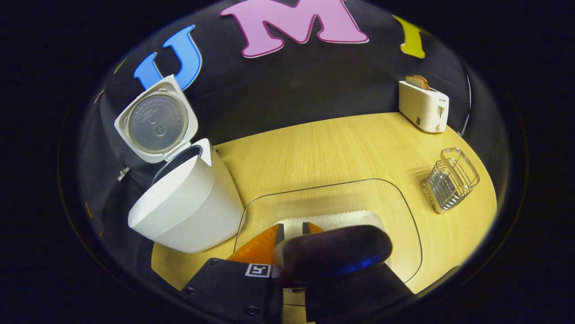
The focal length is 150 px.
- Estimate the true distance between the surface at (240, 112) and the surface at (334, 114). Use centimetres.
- It comes to 33.6 cm.
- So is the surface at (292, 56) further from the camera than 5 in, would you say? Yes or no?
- yes
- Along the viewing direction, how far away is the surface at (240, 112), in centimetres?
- 45.1 cm.
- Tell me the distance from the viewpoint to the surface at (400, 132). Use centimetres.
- It's 36.3 cm away.
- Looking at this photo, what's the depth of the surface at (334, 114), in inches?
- The depth is 18.6 in.
